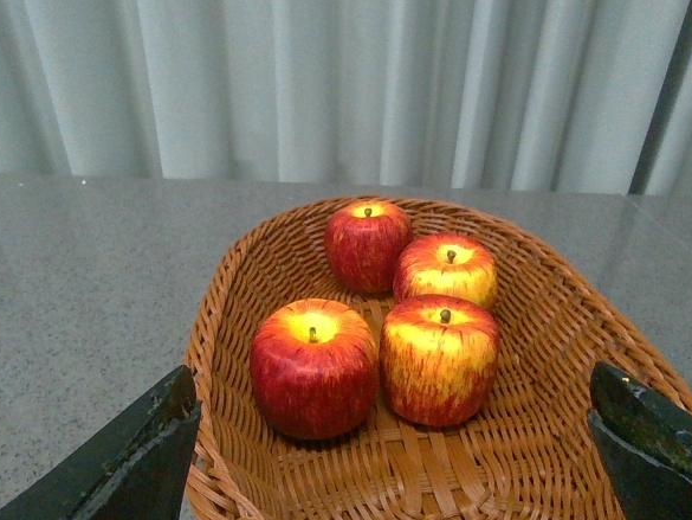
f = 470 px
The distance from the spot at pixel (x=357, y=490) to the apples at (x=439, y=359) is 0.076 metres.
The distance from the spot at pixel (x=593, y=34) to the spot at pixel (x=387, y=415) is 0.582 metres.
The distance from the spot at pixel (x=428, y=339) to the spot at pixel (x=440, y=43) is 0.484 metres.
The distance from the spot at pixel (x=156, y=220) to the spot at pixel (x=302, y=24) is 0.289 metres.
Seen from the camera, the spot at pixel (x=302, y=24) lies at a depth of 0.567 metres.
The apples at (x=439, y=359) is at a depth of 0.239 metres.
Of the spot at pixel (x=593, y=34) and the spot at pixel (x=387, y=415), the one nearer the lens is the spot at pixel (x=387, y=415).
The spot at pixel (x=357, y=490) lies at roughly 0.227 metres from the camera.
